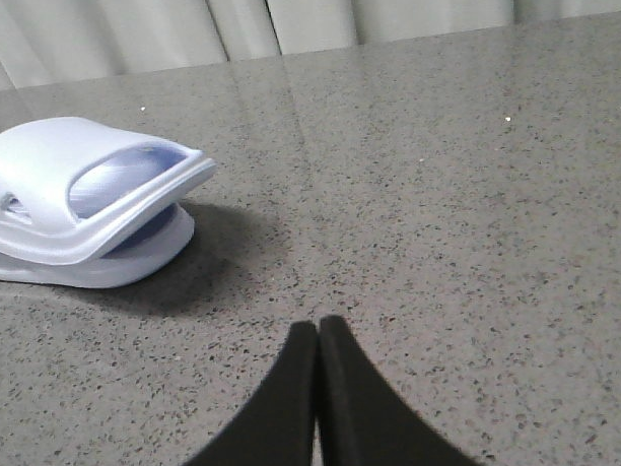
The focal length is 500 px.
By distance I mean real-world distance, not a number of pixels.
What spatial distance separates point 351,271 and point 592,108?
0.218 meters

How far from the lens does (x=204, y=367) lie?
0.243 metres

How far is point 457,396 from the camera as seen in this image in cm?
20.0

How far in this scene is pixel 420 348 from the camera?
0.221 meters

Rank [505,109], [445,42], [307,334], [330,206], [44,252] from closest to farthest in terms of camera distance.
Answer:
[307,334] → [44,252] → [330,206] → [505,109] → [445,42]

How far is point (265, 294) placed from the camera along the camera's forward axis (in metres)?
0.272

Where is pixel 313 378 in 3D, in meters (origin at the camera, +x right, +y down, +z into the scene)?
(0.000, 0.025, 0.088)

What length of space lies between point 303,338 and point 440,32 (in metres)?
0.510

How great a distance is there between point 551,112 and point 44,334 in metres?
0.361

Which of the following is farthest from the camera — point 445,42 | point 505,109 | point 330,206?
point 445,42

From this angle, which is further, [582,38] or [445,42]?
[445,42]

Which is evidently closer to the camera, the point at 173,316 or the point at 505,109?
the point at 173,316

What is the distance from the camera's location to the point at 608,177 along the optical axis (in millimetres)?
283

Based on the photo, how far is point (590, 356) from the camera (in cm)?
19.9

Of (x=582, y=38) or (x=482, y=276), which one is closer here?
(x=482, y=276)

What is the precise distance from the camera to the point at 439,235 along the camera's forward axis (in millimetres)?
278

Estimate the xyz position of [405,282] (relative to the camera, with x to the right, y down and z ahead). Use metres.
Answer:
(0.049, 0.026, 0.255)

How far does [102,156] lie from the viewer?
0.268 meters

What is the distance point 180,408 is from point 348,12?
46.6 cm

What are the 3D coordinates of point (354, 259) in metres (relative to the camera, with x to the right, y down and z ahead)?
(0.025, 0.015, 0.279)

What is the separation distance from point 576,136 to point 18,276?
1.228 feet

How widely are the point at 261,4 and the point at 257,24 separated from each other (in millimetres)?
24

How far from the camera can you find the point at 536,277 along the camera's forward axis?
0.779 ft
